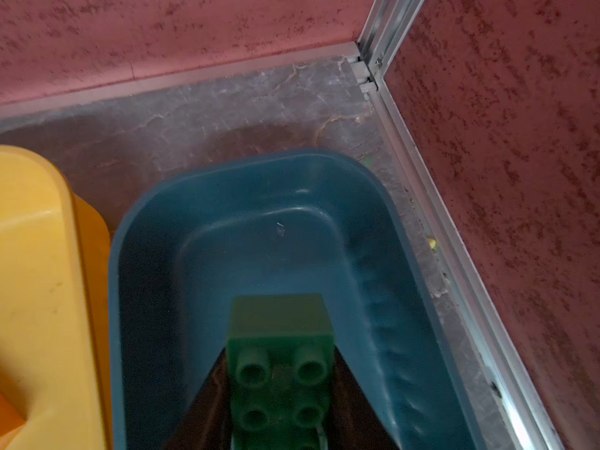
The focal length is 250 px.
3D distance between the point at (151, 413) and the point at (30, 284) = 0.132 m.
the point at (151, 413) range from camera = 0.128 m.
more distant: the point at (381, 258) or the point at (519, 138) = The point at (519, 138).
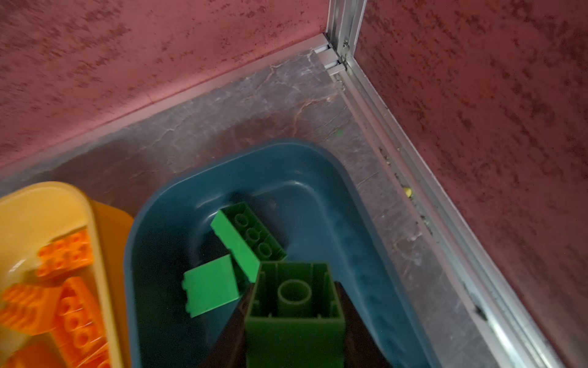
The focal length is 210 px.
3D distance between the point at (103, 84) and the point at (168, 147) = 0.097 m.
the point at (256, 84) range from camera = 0.257 m.
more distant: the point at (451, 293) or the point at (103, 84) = The point at (103, 84).
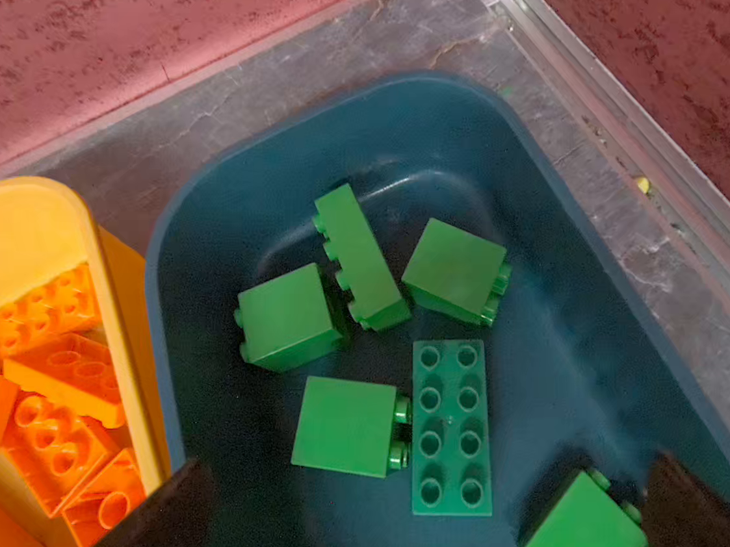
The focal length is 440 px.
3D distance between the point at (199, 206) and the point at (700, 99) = 0.286 m.
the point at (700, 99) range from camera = 0.236 m.
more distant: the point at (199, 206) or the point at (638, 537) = The point at (199, 206).
